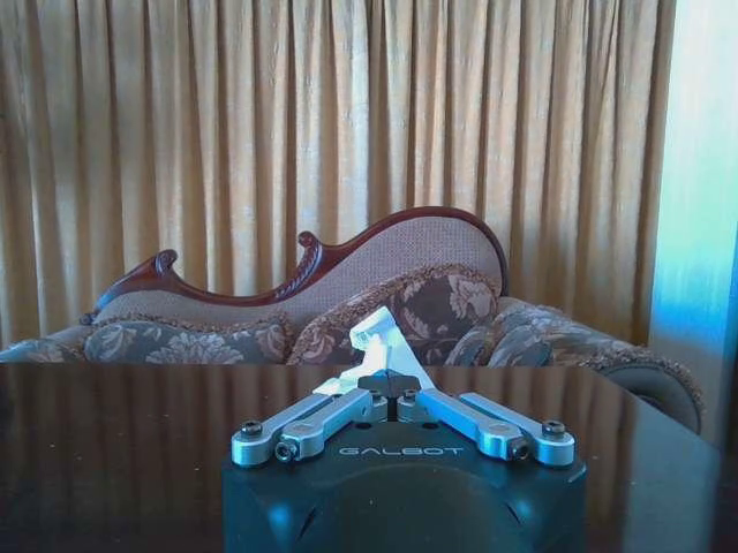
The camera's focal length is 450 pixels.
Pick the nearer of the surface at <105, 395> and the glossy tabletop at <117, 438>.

The glossy tabletop at <117, 438>

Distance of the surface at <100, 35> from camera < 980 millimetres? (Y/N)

N

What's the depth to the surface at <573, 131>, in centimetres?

~231.5 centimetres

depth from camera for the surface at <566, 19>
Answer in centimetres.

~227.6 centimetres

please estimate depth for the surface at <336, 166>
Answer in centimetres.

~230.0 centimetres

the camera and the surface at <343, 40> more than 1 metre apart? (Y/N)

Y

